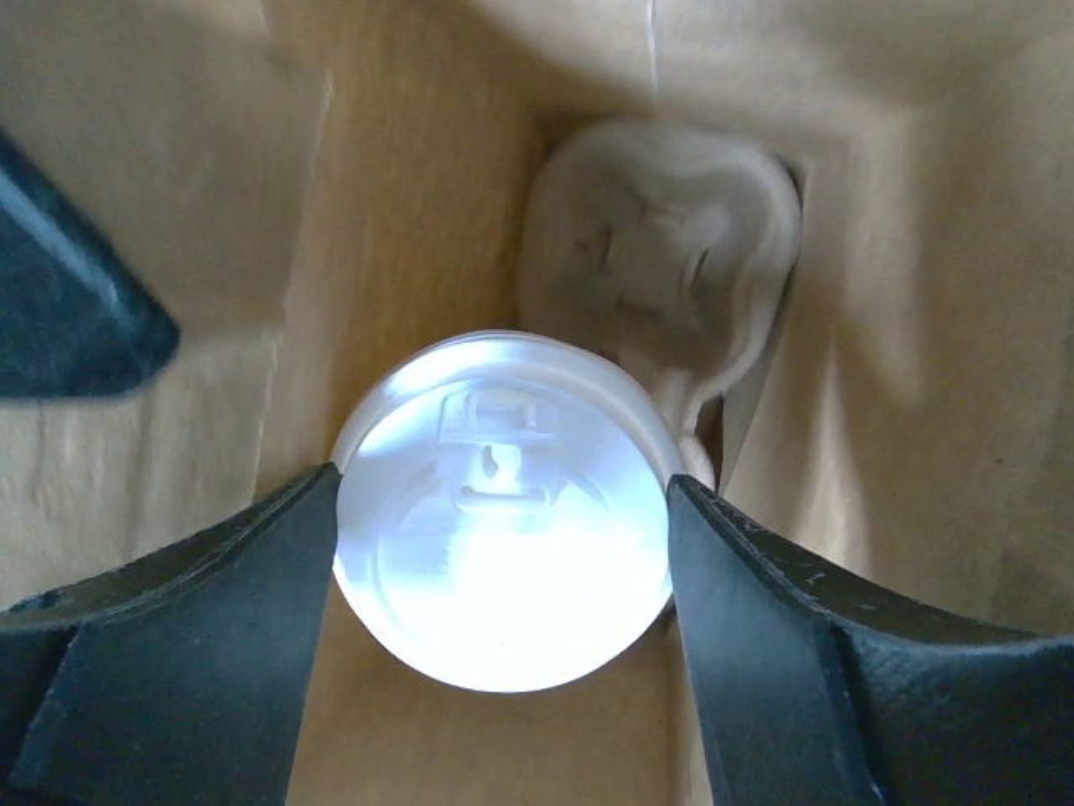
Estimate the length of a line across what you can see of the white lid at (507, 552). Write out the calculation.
Physical span ≈ 8.4 cm
Edges: (507, 333), (507, 690)
Apparent span = 690 − 333 = 357 px
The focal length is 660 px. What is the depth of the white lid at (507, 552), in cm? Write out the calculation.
Distance from the camera = focal length × physical span ÷ apparent span = 660 × 8.4 ÷ 357 = 15.5 cm
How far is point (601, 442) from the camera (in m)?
0.14
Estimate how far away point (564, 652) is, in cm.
15.3
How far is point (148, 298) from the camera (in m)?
0.08
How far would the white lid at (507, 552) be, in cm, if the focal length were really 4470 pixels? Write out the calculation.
Distance from the camera = focal length × physical span ÷ apparent span = 4470 × 8.4 ÷ 357 = 105.2 cm
